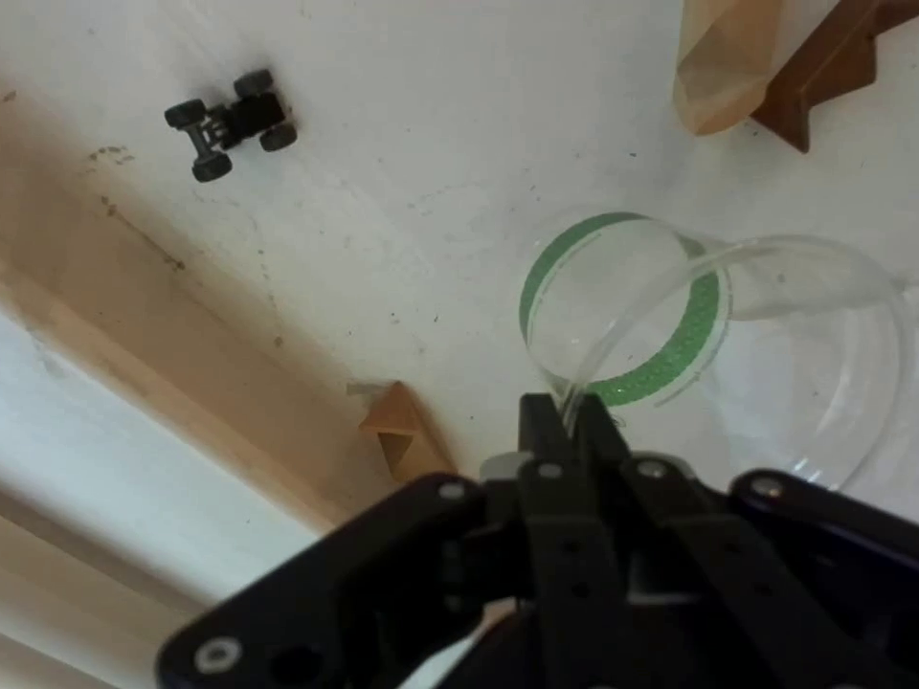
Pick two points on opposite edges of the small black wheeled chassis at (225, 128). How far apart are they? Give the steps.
Actual size ~ 3.4 cm
Endpoints: (193, 143), (284, 103)
Size in pixels = sqrt((284 - 193)**2 + (143 - 103)**2) = 99 px
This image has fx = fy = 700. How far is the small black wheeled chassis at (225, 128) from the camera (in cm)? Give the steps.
Distance = focal length * actual size / size in pixels = 700 * 3.4 / 99 = 24.0 cm
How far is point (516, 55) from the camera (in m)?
0.252
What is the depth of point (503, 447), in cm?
33.6
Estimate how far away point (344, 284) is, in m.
0.286
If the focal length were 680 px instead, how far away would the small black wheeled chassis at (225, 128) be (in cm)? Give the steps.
Distance = focal length * actual size / size in pixels = 680 * 3.4 / 99 = 23.4 cm
